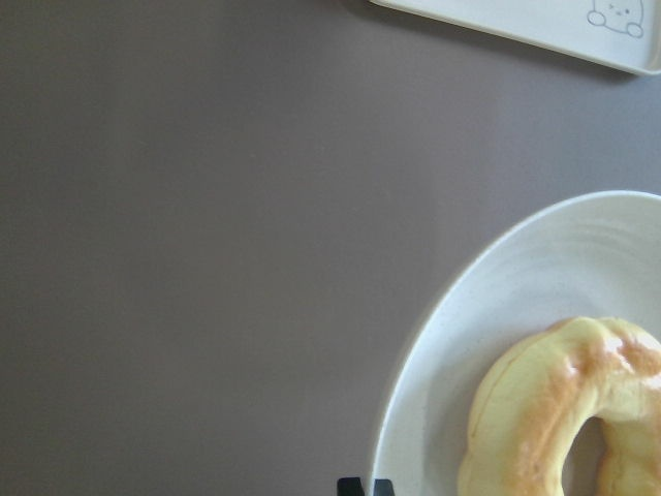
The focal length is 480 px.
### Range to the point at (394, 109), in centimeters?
35.2 centimeters

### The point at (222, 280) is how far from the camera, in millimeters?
308 millimeters

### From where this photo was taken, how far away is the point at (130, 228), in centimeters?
29.1 centimeters

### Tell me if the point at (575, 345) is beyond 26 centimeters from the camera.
no

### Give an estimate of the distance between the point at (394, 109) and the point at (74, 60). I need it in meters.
0.209 meters

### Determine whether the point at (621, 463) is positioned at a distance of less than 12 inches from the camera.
yes

